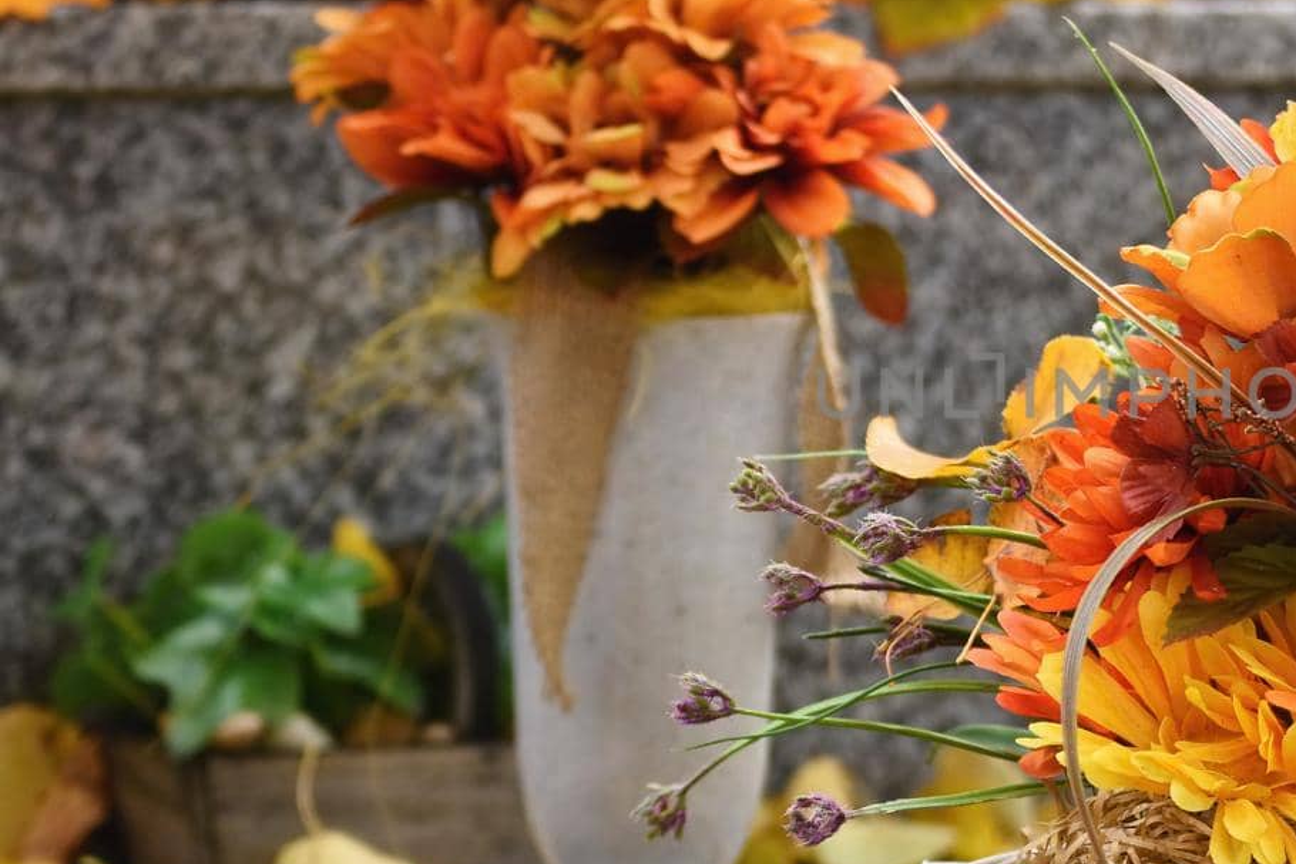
Out of the wooden planter box and the stone vase located at (625, 649), closest to the camera is the stone vase.
